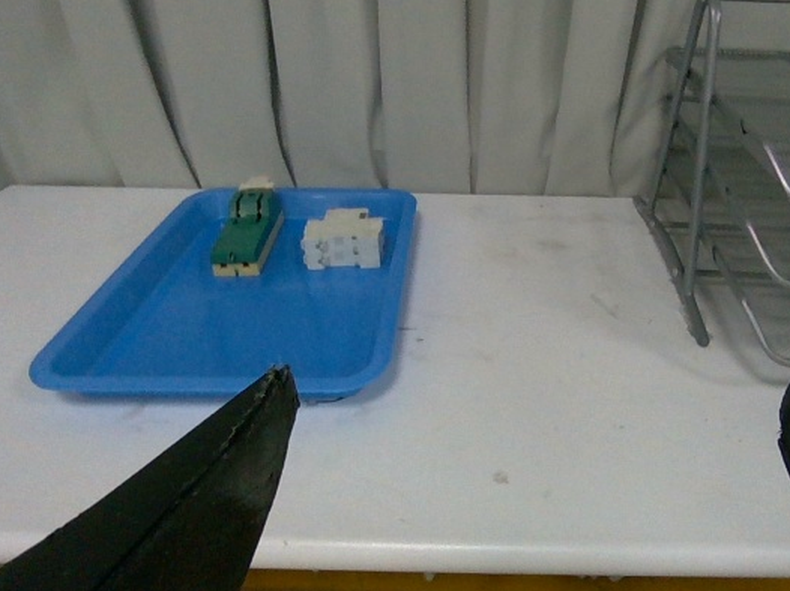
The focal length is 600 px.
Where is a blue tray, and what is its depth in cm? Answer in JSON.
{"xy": [221, 315], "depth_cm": 54.8}
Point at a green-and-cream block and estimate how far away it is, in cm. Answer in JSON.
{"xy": [247, 236], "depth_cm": 60.8}
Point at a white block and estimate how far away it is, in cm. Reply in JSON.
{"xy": [343, 242], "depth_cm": 59.6}
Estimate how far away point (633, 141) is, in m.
0.71
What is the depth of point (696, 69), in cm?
56.8
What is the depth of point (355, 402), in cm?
45.7
